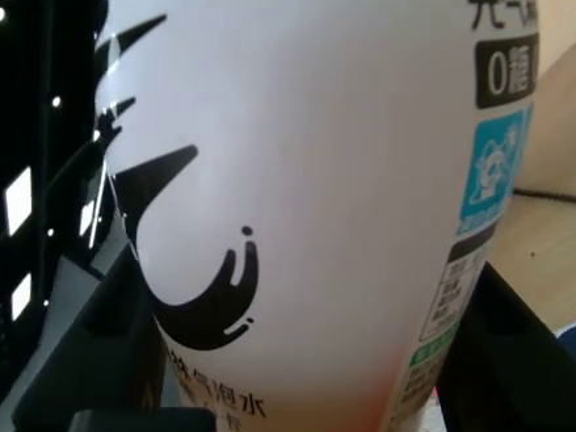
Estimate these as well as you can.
Measure how far the bottle seen at <316, 143> and the spot at <466, 213> are from each other. (Unit: mm) No need to be exact. -> 24 millimeters
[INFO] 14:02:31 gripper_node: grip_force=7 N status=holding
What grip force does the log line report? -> The log line reports a grip force of 7 N.
What is the depth value of the bottle seen at <316, 143>, in mm? No need to be exact. -> 54 millimeters
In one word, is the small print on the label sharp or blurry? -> Blurry
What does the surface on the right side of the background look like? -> It is a light tan surface with a thin dark cord running across part of it.
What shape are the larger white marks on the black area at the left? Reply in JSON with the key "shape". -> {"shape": "four-sided"}
